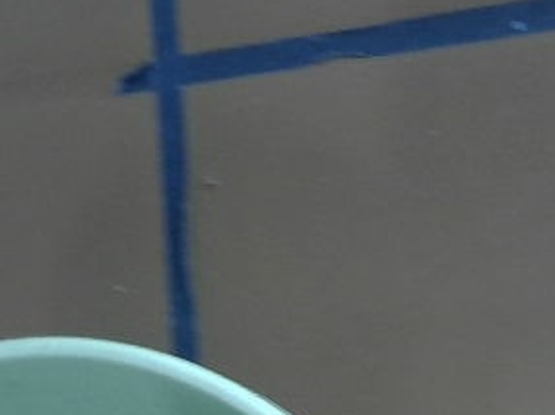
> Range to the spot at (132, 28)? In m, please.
0.304 m.
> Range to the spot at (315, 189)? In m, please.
0.274 m.
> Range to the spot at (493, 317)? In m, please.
0.249 m.
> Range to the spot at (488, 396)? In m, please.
0.247 m.
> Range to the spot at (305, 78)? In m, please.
0.278 m.
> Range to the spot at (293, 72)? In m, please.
0.279 m.
